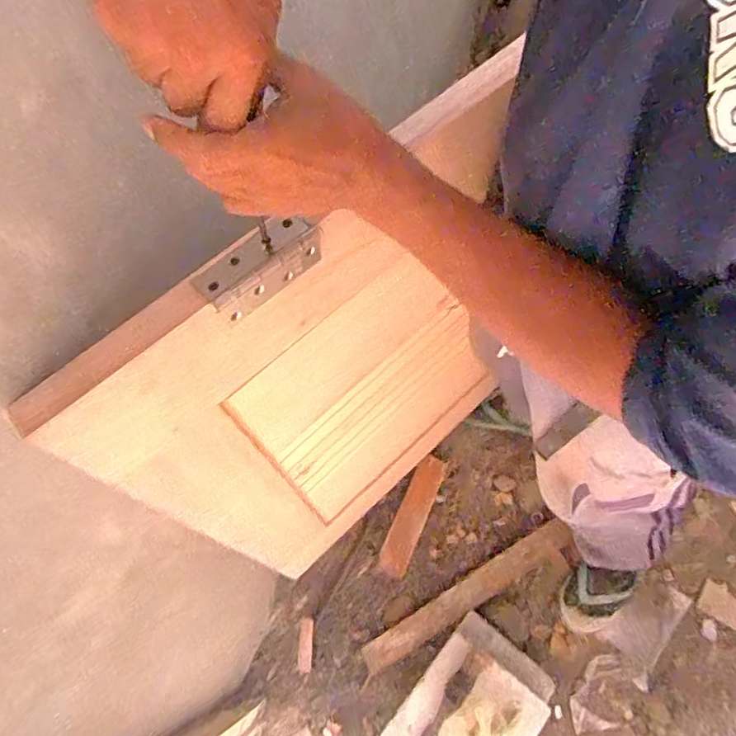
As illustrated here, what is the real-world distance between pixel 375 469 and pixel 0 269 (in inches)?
29.25

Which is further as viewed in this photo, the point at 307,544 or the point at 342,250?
the point at 307,544

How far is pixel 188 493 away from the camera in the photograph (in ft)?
1.804

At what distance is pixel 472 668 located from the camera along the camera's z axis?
3.010 feet

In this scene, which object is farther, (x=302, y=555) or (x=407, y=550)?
(x=407, y=550)

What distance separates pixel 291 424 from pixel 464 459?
66.8 centimetres

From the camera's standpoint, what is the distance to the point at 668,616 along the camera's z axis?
3.453ft

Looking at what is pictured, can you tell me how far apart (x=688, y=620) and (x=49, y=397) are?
3.951 feet

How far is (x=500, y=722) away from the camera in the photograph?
850 mm

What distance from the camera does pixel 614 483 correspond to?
590 millimetres

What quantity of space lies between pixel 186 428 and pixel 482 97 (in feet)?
1.334

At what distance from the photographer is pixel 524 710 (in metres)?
0.878

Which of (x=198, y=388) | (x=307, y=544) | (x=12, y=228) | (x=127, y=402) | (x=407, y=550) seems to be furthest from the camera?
(x=407, y=550)

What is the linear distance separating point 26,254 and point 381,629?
974mm

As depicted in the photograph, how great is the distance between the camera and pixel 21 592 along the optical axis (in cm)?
41.7

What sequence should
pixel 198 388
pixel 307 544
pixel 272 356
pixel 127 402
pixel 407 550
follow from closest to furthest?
pixel 127 402 < pixel 198 388 < pixel 272 356 < pixel 307 544 < pixel 407 550

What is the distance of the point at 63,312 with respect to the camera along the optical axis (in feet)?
1.270

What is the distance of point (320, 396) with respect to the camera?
648mm

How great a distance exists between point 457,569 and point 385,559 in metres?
0.155

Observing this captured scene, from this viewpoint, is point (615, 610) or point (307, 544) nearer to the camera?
point (307, 544)

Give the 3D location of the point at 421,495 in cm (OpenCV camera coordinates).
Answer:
(12.2, 29.1, 118.7)

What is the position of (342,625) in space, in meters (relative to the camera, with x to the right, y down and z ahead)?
(-0.052, 0.536, 1.079)

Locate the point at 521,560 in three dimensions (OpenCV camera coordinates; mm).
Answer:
(328, 410, 1105)
